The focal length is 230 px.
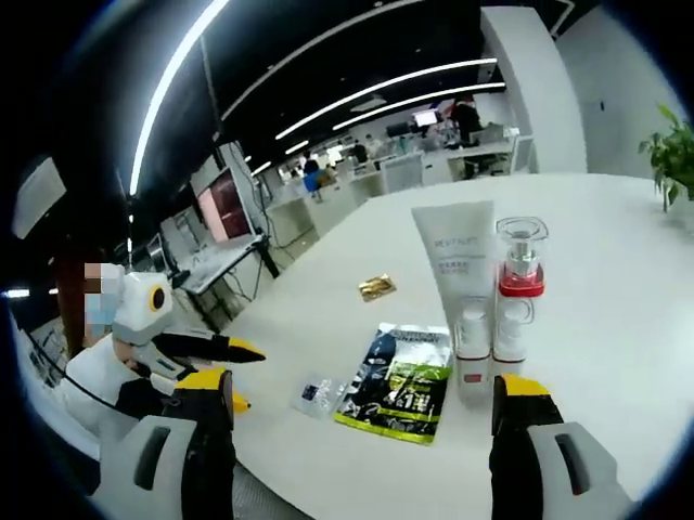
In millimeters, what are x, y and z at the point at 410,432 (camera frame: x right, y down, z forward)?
(49, 162, 181)

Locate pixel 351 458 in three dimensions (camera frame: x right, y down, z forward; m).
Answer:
(-0.009, 0.193, 0.174)

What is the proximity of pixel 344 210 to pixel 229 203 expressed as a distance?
7.644ft

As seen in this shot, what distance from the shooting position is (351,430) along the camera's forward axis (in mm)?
206

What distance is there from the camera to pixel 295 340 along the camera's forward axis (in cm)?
38.0

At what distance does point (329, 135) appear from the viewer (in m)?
4.432

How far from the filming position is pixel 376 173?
2.556 meters

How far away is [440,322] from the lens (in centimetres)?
30.5

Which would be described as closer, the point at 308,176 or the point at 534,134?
the point at 534,134

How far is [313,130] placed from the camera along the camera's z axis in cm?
430.8

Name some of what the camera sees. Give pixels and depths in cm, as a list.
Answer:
- flat dark-green sachet (397, 381): 24.2 cm
- white upright tube (455, 284): 16.4 cm

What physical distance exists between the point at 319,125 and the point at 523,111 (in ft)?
13.273

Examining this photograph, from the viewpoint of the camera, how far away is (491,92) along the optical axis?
287.7 cm

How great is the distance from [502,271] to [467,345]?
6.0 centimetres

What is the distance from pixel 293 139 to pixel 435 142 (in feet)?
9.837

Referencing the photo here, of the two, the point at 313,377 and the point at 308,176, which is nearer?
the point at 313,377

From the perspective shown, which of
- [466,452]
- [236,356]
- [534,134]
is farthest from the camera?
[534,134]

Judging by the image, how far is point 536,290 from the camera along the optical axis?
0.418ft
